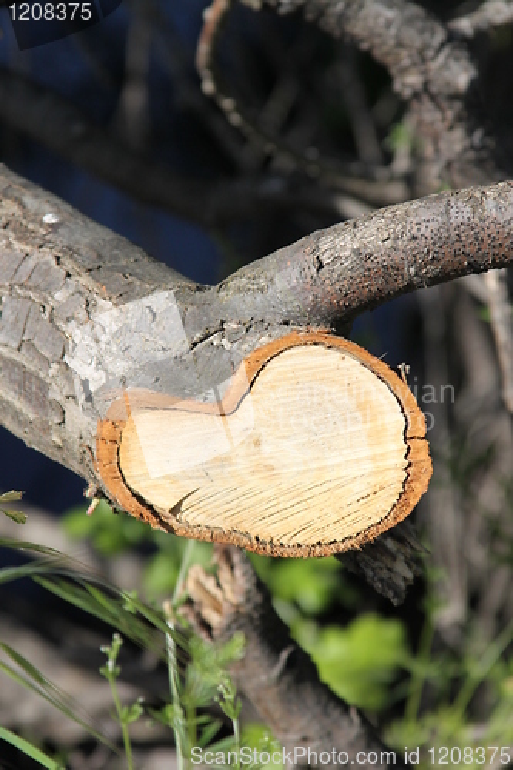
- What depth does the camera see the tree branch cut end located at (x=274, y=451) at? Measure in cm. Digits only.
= 41.2
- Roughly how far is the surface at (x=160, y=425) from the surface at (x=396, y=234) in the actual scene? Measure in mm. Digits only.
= 111
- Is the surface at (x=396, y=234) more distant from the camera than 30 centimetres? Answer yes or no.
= Yes
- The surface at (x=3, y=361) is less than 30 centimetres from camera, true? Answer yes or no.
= No
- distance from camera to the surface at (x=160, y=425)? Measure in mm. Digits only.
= 413
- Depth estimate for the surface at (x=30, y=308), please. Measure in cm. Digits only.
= 44.5
